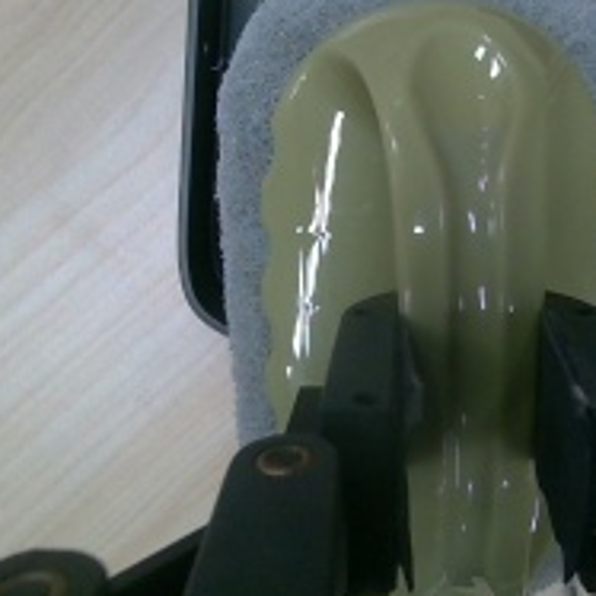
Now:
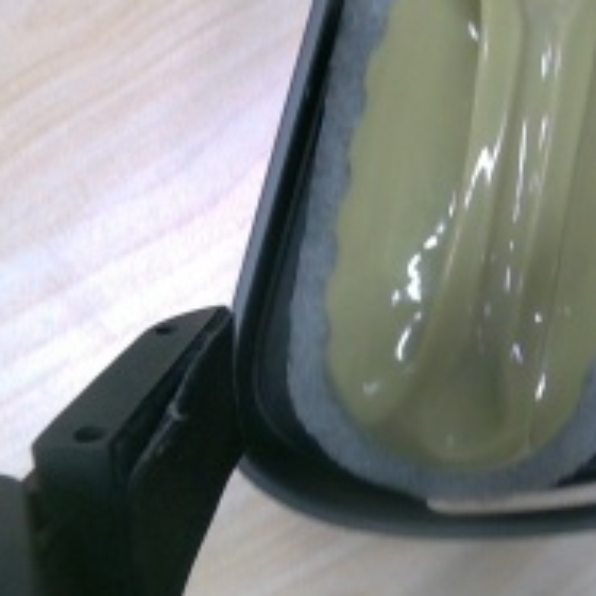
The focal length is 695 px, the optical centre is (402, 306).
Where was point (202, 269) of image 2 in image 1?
[162, 190]
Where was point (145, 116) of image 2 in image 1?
[95, 82]
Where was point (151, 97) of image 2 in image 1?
[97, 66]
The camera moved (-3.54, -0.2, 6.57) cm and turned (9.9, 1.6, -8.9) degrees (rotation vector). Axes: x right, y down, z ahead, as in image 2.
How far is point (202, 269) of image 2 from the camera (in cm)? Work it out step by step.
Same point in image 1: (162, 190)
Lens distortion: small
With the camera's turn undone = (162, 190) rotated by (-9.9, -1.6, 8.9) degrees = (156, 273)
Shift in x = 156 - 202 = -46 px
Pixels from centre = 156 - 402 = -246 px
Depth = (focal length · move right - pixels from centre · move ahead) / shift = (695 · (-3.54) - (-246) · 6.57) / (-46) = (-2460.3 - (-1616.22)) / (-46) = -844.08 / (-46) = 18.3 cm
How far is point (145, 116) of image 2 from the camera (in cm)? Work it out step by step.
Same point in image 1: (95, 82)
Lens distortion: small
With the camera's turn undone = (95, 82) rotated by (-9.9, -1.6, 8.9) degrees = (114, 162)
Shift in y = 162 - 116 = 46 px
Pixels from centre = 162 - 306 = -144 px
Depth = (focal length · move down - pixels from centre · move ahead) / shift = (695 · (-0.2) - (-144) · 6.57) / 46 = (-139 - (-946.08)) / 46 = 807.08 / 46 = 17.5 cm
